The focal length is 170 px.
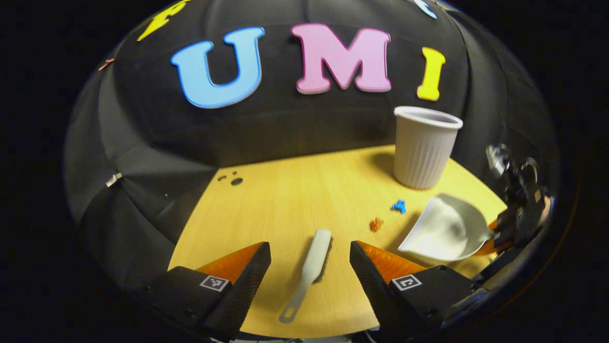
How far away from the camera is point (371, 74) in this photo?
420 millimetres

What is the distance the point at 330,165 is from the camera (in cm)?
64.3

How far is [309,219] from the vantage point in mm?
429

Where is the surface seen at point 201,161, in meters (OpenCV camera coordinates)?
(-0.413, -0.042, 0.567)

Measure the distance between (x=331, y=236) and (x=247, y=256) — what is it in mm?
301

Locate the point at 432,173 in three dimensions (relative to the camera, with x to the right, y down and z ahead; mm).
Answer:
(386, 9, 392)

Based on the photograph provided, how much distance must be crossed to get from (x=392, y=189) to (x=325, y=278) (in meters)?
0.366

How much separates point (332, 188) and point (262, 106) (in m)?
0.374

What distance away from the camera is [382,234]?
0.349m

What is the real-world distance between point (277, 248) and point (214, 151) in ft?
1.467

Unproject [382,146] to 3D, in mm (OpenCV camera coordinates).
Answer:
(349, -126, 673)

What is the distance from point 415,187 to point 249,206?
1.791ft

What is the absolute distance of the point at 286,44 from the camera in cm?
34.1

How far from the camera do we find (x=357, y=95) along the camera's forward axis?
0.485 metres

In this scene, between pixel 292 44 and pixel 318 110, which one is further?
pixel 318 110

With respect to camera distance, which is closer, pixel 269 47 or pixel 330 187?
pixel 269 47

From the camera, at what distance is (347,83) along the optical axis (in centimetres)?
44.5

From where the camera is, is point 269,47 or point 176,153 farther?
point 176,153

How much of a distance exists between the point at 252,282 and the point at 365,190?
46.7 cm

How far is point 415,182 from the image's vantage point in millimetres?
441

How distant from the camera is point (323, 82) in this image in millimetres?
438
